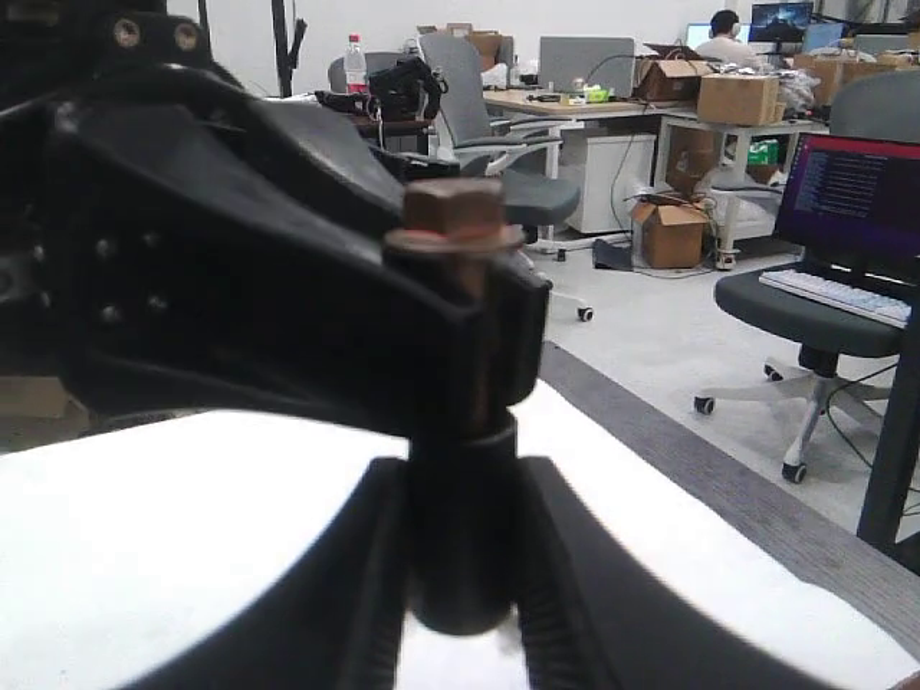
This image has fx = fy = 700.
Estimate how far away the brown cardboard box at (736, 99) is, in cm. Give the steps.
Actual span ≈ 32.9 cm
Edges: (699, 99), (776, 99)
Apparent span = 776 − 699 = 77 px
Distance from the camera = focal length × actual span / apparent span = 700 × 32.9 / 77 = 299.1 cm
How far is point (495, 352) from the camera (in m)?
0.108
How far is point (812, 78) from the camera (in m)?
3.365
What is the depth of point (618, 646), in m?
0.066
